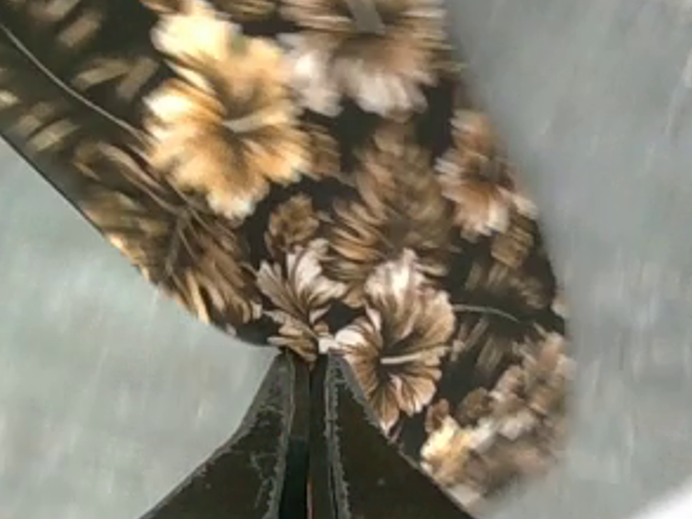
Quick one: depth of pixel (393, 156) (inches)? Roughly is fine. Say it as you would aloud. six inches
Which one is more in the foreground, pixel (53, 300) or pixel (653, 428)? pixel (53, 300)
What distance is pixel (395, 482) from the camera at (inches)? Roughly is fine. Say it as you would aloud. four inches
